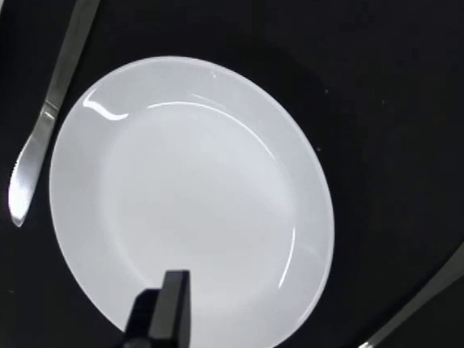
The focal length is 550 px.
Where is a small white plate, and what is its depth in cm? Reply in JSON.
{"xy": [190, 189], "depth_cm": 33.8}
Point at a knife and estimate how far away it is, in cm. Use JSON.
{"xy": [35, 149], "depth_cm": 38.5}
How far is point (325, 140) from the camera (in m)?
0.30
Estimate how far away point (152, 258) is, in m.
0.36
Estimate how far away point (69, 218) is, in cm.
37.1
